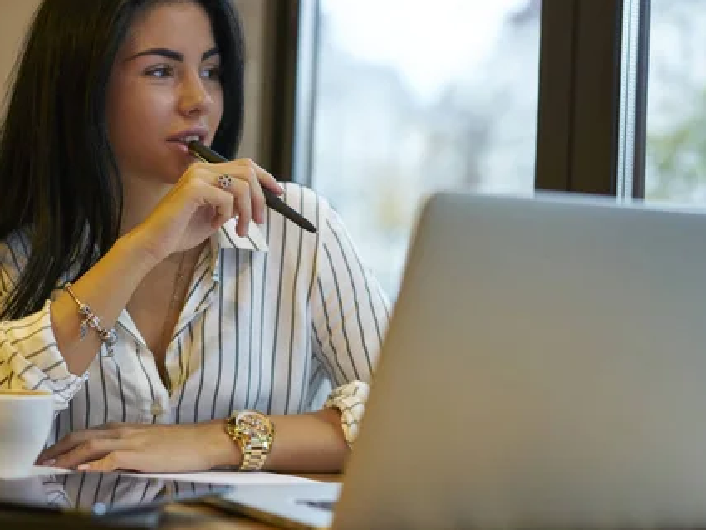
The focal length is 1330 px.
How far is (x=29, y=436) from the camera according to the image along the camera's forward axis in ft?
3.22

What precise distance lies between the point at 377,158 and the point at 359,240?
0.16 meters

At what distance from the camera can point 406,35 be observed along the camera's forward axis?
2158 mm

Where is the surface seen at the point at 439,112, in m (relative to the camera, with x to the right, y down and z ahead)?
(0.13, -0.24, 2.06)

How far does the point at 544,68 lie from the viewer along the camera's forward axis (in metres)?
1.69

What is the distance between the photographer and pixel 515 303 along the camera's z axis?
810 millimetres

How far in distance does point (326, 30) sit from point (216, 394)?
3.32 ft

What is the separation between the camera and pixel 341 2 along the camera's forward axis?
236cm

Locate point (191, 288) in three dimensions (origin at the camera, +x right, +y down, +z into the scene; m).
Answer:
(-0.19, 0.03, 1.60)

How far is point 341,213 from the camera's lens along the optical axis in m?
2.35

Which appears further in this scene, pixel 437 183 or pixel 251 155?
pixel 251 155

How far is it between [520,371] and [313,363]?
0.94 m

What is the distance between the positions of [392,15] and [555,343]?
4.73ft

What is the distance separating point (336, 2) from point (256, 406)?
99 cm

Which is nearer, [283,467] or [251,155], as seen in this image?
[283,467]

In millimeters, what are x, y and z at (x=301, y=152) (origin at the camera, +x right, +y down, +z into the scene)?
(-96, -210, 2471)

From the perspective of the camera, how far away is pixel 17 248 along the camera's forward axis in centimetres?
164

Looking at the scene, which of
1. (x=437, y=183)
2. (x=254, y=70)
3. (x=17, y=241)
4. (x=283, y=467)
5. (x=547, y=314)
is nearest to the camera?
(x=547, y=314)

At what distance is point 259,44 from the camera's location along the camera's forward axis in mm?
2469

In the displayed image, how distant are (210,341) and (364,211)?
0.73m

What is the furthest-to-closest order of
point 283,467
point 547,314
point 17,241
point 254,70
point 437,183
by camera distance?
point 254,70 > point 437,183 > point 17,241 > point 283,467 > point 547,314

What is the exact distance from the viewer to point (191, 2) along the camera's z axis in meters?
1.71

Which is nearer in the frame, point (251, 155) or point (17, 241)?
point (17, 241)
